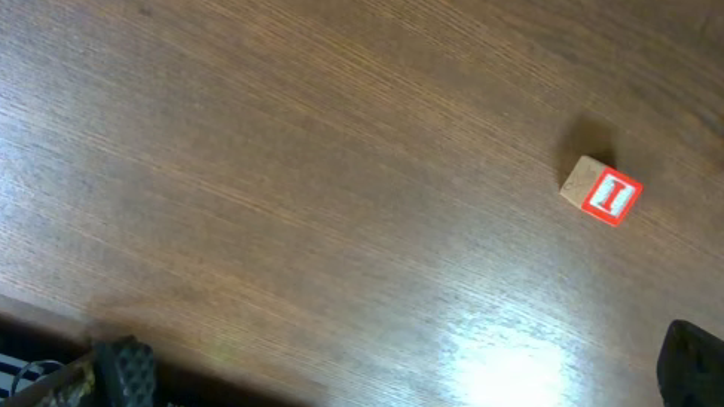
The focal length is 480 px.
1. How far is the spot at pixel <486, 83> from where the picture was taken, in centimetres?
About 28.9 centimetres
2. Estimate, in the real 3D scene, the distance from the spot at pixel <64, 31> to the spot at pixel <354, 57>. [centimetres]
About 16.0 centimetres
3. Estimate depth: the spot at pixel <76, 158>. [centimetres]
About 29.7 centimetres
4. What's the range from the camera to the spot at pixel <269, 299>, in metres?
About 0.334 metres
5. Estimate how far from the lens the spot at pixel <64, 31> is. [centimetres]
About 27.2 centimetres
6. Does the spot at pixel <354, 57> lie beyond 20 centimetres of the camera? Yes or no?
Yes
